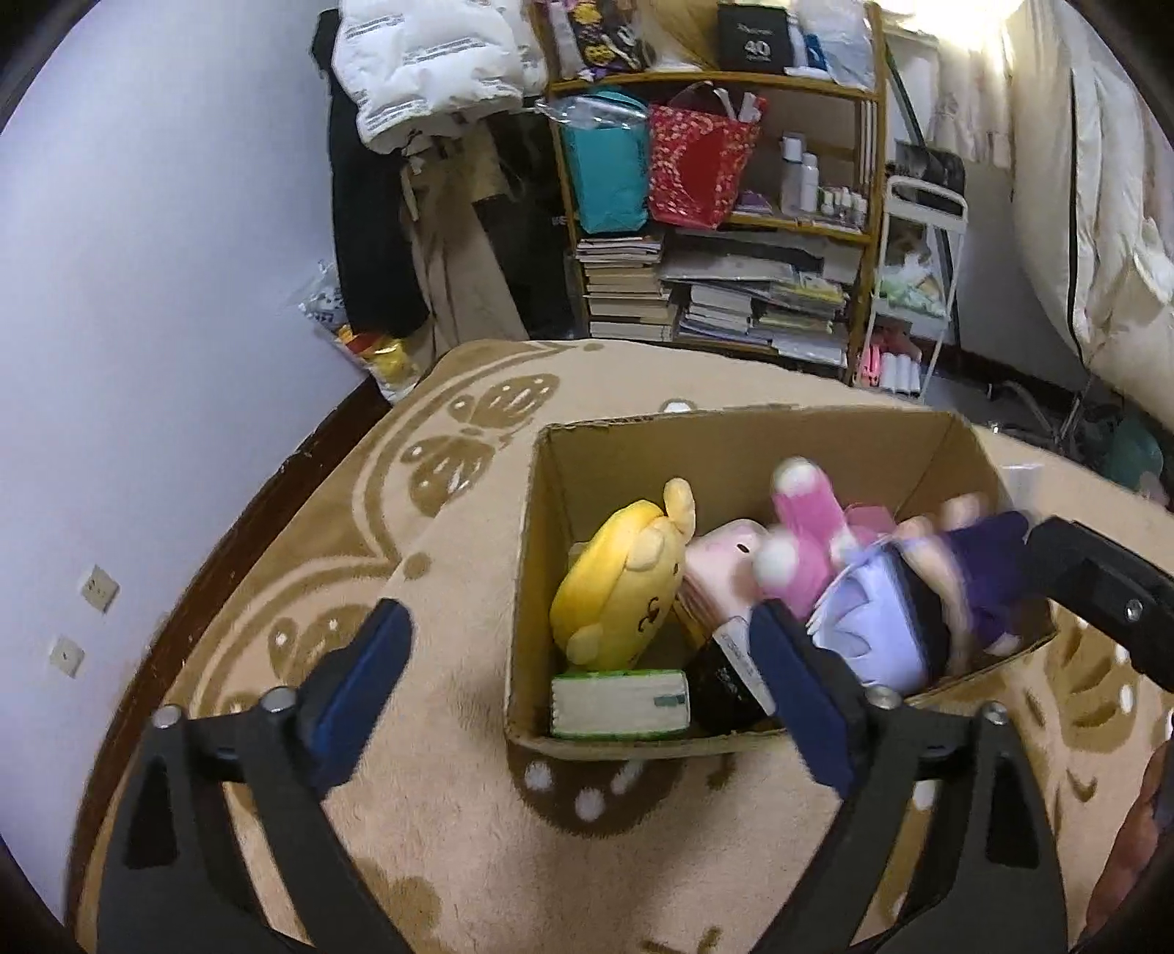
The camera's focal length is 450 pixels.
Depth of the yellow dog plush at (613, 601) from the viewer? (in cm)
19.7cm

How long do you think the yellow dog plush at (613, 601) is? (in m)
0.102m

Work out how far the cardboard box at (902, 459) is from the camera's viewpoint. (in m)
0.225m

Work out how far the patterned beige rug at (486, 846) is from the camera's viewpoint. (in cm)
18.3cm

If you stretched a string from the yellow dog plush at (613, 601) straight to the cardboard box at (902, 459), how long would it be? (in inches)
7.7in

